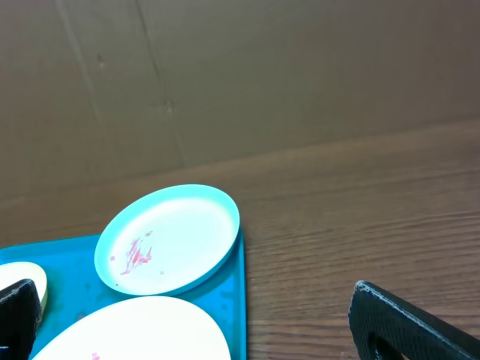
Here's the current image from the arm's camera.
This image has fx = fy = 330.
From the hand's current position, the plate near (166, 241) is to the left.
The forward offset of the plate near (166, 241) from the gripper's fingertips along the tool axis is 27.1 centimeters.
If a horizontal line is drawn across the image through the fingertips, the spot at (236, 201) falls above it.
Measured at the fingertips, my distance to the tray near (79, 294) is 33.2 centimeters.
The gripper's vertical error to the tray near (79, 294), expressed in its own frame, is 21.1 centimeters down.
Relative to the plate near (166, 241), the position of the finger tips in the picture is lower.
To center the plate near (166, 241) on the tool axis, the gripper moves 3.6 centimeters to the left and 17.3 centimeters down.
